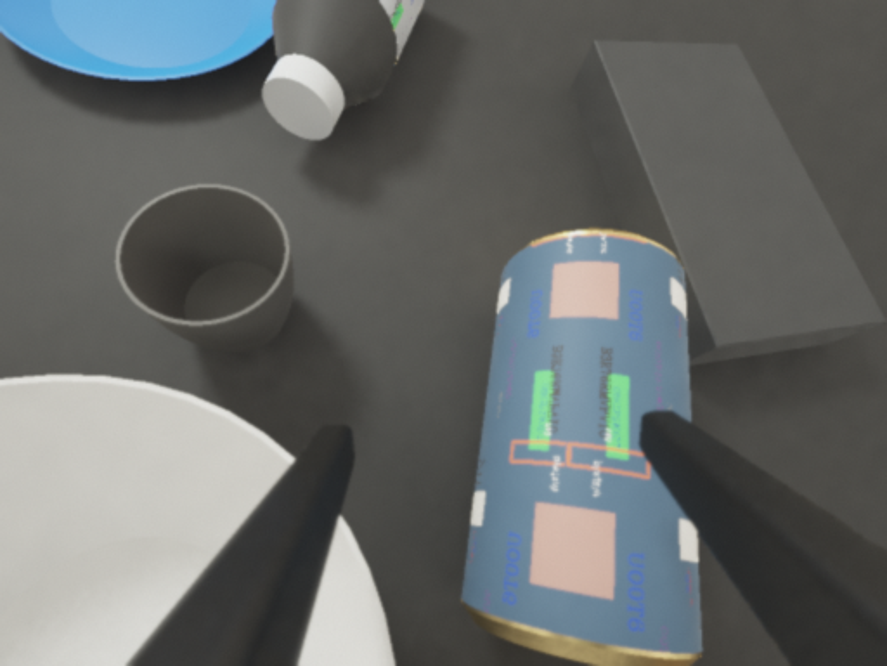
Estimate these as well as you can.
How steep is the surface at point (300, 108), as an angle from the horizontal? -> About 90°
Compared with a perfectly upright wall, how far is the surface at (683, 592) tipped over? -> About 62°
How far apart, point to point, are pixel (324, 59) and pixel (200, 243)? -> About 8.9cm
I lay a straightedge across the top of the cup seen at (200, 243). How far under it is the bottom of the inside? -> About 4.0cm
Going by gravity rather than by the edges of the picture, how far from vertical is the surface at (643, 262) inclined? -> About 85°
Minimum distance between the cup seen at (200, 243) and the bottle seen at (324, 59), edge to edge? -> About 5.7cm
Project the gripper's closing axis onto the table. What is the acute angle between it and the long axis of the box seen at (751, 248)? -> About 81°
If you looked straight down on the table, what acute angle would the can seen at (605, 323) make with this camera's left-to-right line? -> About 81°
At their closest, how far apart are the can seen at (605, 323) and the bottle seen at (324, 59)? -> About 9.4cm
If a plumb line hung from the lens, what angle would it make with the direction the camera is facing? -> About 23°
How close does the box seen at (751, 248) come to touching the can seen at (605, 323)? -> About 1.8cm
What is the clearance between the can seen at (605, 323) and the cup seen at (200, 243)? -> About 7.3cm
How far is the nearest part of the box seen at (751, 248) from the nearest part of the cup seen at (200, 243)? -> About 15.6cm
